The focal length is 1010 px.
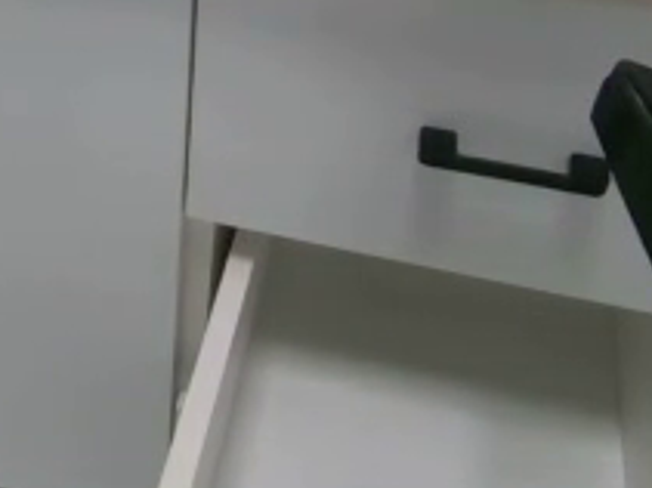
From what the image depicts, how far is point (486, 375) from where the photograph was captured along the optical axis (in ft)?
2.672

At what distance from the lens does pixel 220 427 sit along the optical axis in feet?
2.211

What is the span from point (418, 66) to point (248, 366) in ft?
1.047

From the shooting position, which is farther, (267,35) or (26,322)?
(26,322)

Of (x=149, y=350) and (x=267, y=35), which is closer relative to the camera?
(x=267, y=35)

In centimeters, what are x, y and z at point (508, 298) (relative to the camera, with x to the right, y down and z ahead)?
(14.2, 4.3, 86.5)

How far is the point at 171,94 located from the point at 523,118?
0.637 feet

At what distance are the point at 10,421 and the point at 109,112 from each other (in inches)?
14.37

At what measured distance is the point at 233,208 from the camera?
25.16 inches

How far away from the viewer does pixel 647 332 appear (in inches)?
30.71

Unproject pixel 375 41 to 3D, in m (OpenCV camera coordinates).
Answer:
(0.024, -0.106, 0.542)

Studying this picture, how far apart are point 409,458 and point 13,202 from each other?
1.097 feet

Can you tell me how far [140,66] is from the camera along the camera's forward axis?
571mm

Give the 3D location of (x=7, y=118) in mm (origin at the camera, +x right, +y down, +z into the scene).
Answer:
(-199, -77, 611)

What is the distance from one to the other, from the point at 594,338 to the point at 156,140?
1.368ft

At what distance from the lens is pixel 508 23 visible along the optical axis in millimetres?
526

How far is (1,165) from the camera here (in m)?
0.638

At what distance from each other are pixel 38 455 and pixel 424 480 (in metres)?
0.340

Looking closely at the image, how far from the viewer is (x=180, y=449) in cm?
59.0

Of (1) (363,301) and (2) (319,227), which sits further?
(1) (363,301)

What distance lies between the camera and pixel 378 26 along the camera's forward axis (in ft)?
1.757
